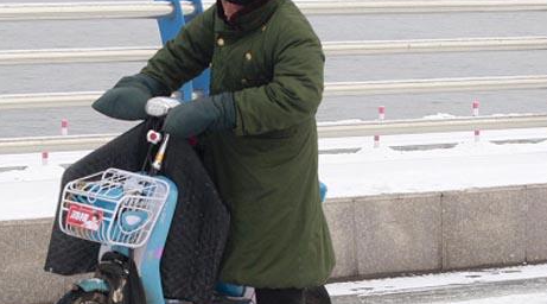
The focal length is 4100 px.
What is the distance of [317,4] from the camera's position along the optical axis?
22339 millimetres

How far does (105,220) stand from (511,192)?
7267 millimetres

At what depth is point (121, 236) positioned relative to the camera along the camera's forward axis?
14.4 meters

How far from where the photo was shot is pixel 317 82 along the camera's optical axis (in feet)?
47.9

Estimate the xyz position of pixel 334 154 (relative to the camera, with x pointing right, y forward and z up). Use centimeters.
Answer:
(35, 2387, -2)

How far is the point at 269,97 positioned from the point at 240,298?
115 cm

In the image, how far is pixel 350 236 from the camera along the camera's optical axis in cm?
2053

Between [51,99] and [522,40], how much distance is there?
4.02 meters

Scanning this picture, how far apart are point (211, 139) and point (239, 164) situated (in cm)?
19

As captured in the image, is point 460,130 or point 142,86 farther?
point 460,130

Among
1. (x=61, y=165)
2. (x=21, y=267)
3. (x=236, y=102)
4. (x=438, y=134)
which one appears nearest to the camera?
(x=236, y=102)

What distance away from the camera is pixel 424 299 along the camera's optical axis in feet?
63.6

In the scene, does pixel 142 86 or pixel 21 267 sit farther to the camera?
pixel 21 267

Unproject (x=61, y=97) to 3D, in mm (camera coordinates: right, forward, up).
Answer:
(-1137, 21950, 289)

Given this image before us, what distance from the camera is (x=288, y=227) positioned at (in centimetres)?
1479

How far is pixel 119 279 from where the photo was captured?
574 inches

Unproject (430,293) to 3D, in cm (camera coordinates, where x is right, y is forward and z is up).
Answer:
(75, 1972, -68)

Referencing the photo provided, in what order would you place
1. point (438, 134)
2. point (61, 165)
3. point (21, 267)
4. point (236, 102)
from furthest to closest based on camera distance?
1. point (438, 134)
2. point (61, 165)
3. point (21, 267)
4. point (236, 102)

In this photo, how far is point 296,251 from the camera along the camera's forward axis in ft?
48.5

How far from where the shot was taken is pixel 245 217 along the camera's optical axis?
1482cm

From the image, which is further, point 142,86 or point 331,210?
point 331,210

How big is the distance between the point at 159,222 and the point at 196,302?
0.40 m

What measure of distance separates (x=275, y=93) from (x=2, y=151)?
738 cm
